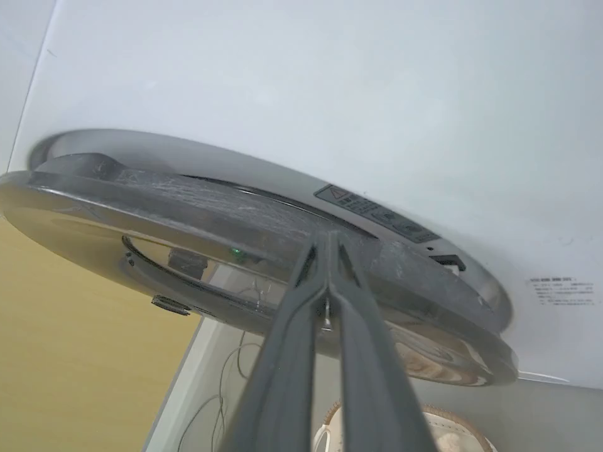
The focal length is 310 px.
the grey sticker at [377, 214]-to-point [93, 410] depth gap ... 31.7 inches
depth to point [93, 311] ... 39.1 inches
extra camera distance point [149, 355] compared to point [44, 393] ... 7.9 inches
point [564, 415] depth value ... 17.9 inches
point [176, 363] depth estimate ... 45.2 inches
